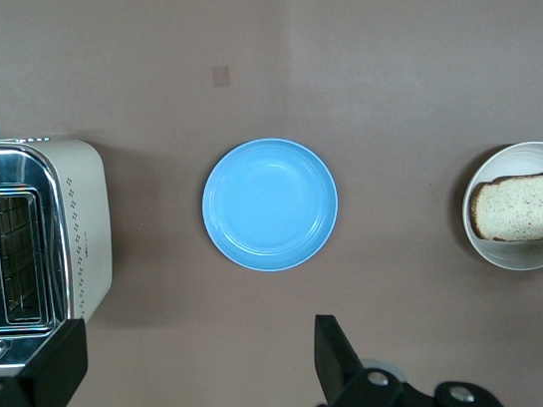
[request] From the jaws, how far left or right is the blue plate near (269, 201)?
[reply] Right: 73 mm.
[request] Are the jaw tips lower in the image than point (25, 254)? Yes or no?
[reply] Yes.
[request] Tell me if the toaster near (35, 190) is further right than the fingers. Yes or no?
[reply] No.
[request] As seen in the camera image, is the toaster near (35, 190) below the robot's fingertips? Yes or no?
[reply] No.
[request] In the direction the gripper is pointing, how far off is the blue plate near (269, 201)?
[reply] 420 mm.
